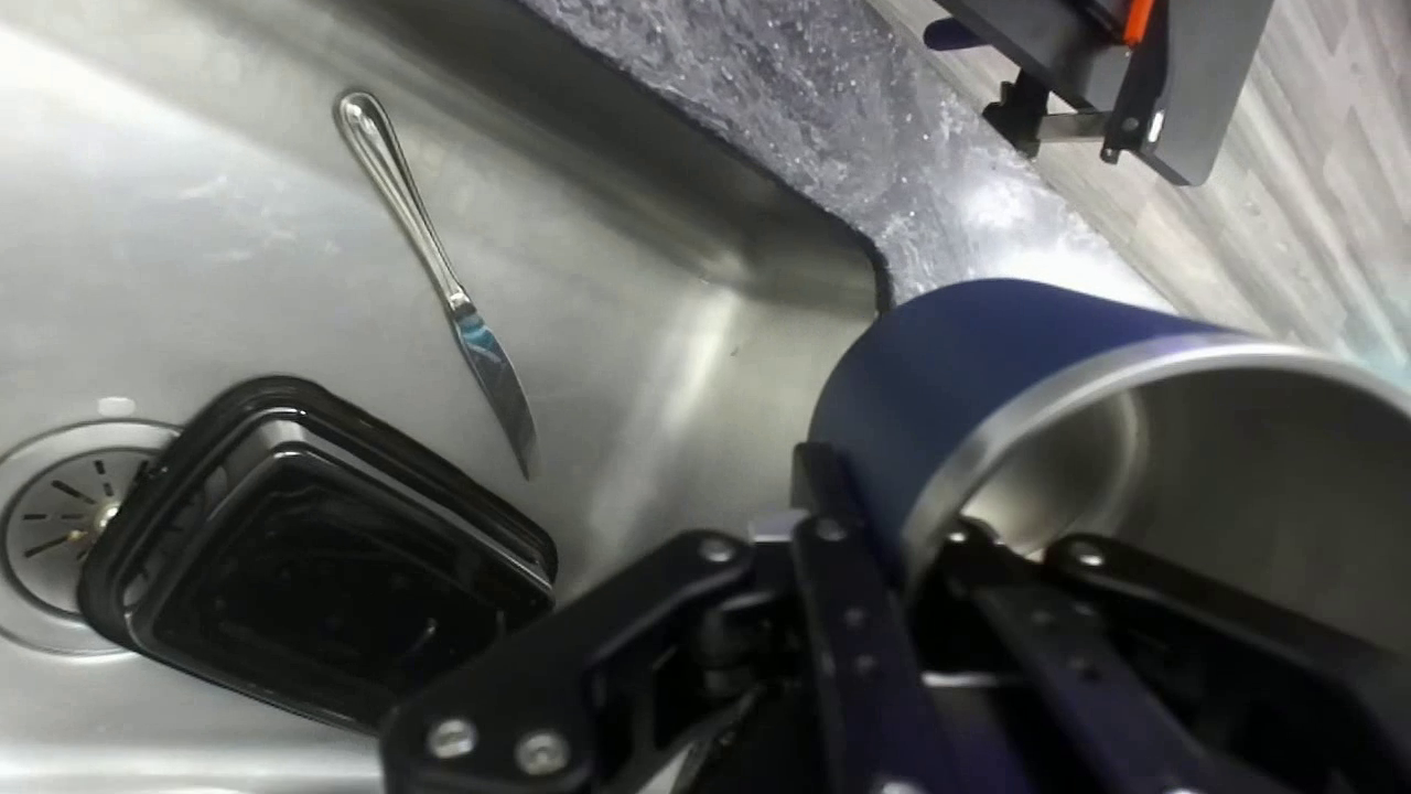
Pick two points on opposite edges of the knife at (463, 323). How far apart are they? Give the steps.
Actual size: about 21.7 cm
Edges: (347, 91), (533, 462)
Apparent size = sqrt((533 - 347)^2 + (462 - 91)^2) = 415 px
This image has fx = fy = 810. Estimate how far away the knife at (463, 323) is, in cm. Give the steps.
Depth = focal length * actual size / apparent size = 810 * 21.7 / 415 = 42.4 cm
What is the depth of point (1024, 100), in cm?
56.3
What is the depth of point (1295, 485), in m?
0.162
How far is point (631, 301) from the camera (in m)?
0.485
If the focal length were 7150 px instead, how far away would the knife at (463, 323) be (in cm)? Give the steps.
Depth = focal length * actual size / apparent size = 7150 * 21.7 / 415 = 373.9 cm
